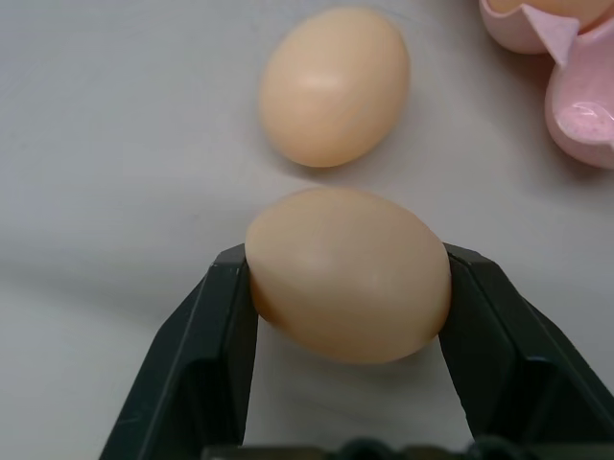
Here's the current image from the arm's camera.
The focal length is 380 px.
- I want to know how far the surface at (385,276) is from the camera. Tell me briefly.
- I'd estimate 7.3 centimetres.
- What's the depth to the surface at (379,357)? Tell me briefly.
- Maybe 7.6 centimetres.
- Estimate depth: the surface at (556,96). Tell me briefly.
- 10.6 centimetres.
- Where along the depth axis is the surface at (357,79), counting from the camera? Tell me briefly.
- 9.2 centimetres, roughly.
